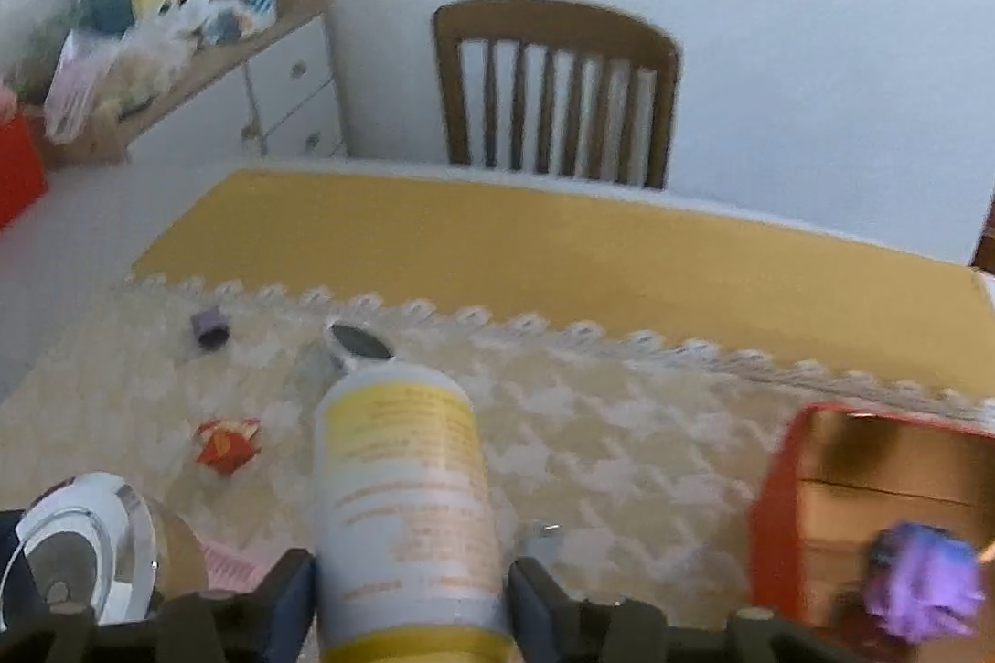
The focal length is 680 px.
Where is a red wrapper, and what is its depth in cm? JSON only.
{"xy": [225, 440], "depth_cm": 33.0}
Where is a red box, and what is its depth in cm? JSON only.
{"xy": [769, 518], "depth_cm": 25.8}
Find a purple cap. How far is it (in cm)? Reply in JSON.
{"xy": [208, 327], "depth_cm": 40.6}
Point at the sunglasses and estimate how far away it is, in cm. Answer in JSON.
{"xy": [358, 339], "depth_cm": 38.4}
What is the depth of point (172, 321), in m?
0.44
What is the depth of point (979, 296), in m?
0.38
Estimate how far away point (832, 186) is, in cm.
101.2
